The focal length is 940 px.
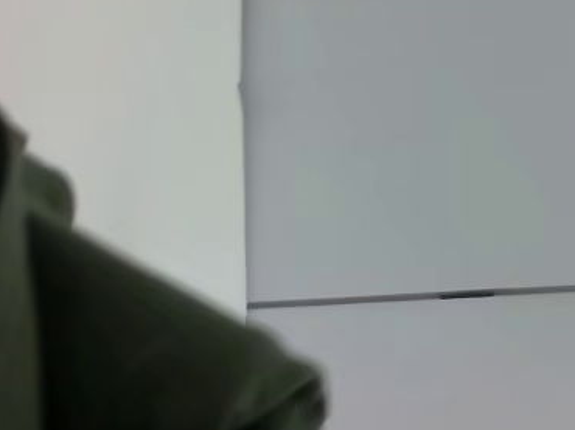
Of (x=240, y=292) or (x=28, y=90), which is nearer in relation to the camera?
(x=28, y=90)

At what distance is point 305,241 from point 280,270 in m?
0.03

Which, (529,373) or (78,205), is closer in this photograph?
(78,205)

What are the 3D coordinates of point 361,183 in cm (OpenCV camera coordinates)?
(5.9, -2.5, 74.9)

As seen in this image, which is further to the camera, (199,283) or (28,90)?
(199,283)

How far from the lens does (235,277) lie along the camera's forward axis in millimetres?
698

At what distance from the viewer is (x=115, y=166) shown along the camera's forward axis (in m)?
0.44

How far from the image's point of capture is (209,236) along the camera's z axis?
0.62 meters

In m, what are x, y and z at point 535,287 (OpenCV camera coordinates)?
(0.185, 0.054, 0.710)

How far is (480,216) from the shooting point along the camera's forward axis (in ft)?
2.39

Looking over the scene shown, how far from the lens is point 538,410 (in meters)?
0.69

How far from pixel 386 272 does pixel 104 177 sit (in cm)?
35.3

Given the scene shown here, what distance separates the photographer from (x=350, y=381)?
0.72 m

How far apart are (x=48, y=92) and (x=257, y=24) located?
0.45 m

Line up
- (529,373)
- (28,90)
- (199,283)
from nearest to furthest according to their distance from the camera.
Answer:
(28,90)
(199,283)
(529,373)

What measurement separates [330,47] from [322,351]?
0.25 m

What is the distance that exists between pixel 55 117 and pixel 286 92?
42.3 cm

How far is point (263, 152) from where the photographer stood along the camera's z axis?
2.518 ft

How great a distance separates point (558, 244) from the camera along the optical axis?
714mm

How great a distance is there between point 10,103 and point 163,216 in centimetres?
19.3

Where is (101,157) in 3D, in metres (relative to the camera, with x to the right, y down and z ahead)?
(-0.082, -0.025, 0.417)

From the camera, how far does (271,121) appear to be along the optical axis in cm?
77.2

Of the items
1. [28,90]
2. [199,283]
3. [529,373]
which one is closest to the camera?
[28,90]
